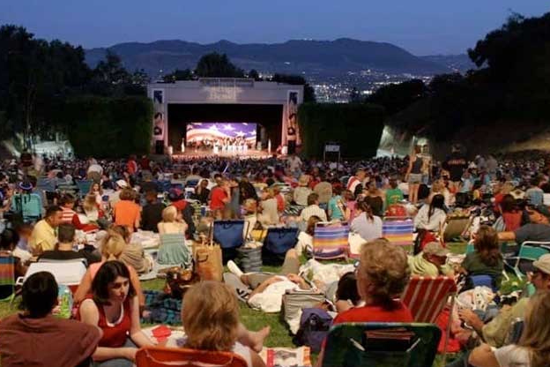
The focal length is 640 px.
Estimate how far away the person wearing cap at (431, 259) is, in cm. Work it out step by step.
Edges: (410, 270), (453, 270)
Real size ≈ 36.6 cm
Size in the image = 453 - 410 = 43 px
Depth = focal length × real size / size in the image = 640 × 36.6 / 43 = 544.7 cm
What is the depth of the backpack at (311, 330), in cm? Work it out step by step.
Edges: (321, 308), (304, 345)
Real size ≈ 30.9 cm
Size in the image = √((321 - 304)² + (345 - 308)²) = 41 px
Depth = focal length × real size / size in the image = 640 × 30.9 / 41 = 482.3 cm
